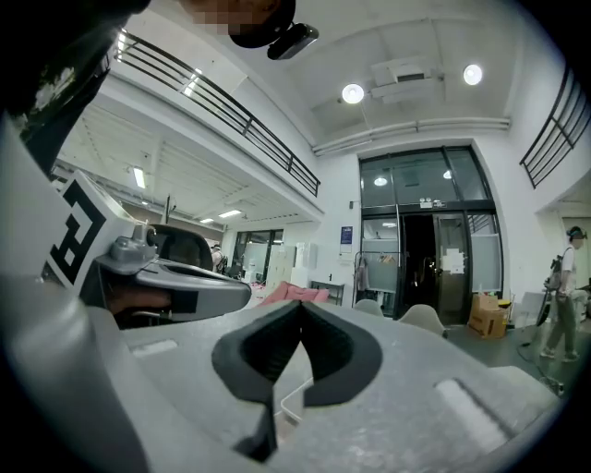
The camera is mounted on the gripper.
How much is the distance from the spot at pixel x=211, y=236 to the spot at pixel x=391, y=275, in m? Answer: 7.74
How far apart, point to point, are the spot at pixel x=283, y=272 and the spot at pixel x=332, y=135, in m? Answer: 5.21
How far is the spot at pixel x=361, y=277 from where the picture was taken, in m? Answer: 3.05
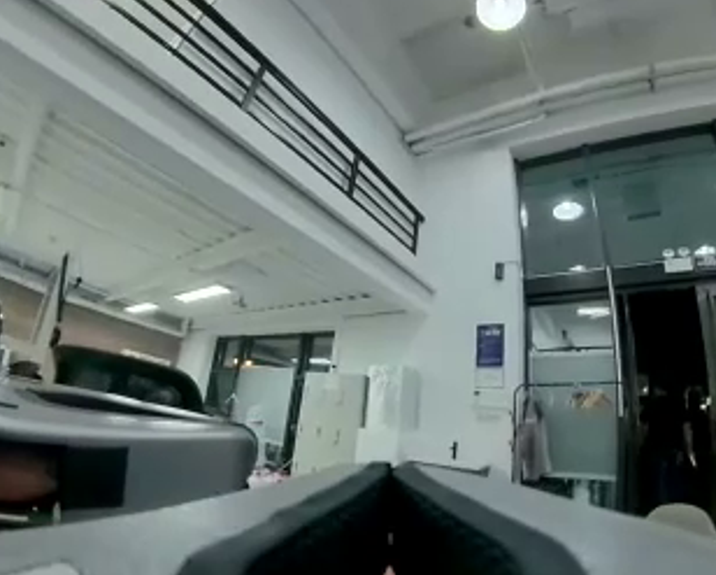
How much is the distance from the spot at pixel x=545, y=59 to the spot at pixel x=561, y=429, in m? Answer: 4.90
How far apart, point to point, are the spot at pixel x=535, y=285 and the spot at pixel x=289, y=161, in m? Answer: 3.03
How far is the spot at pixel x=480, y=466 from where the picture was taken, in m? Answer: 3.20
